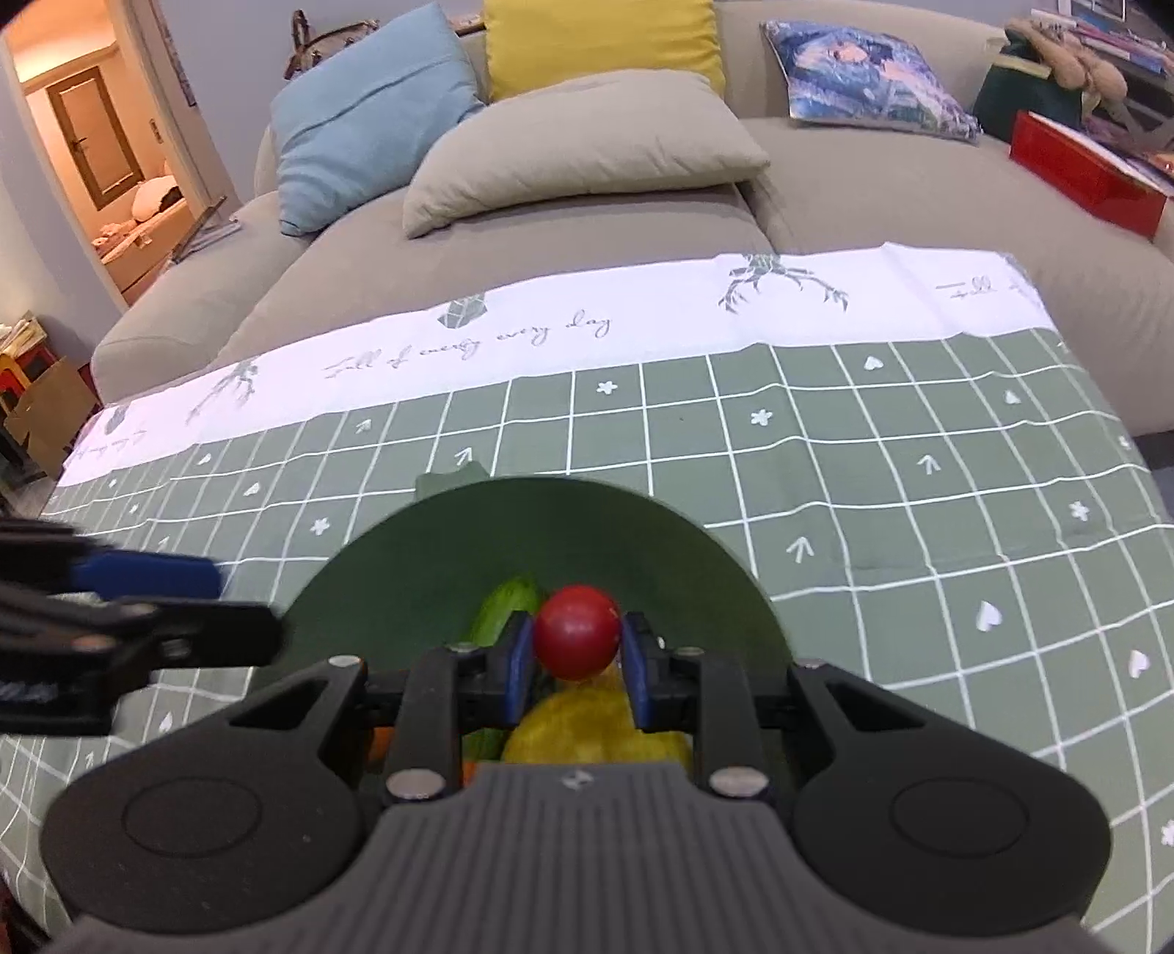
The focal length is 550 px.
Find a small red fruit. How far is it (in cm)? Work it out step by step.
Pixel: (577, 624)
Opposite edges: (577, 585), (577, 681)
Size in pixels = 681 − 585 = 96 px
Physical size ≈ 2.6 cm
Depth = focal length × physical size / size in pixels = 550 × 2.6 / 96 = 14.9 cm
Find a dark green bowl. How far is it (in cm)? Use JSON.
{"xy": [405, 591], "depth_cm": 23.0}
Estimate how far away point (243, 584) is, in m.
0.320
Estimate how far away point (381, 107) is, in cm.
78.1
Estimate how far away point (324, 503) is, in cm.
35.4
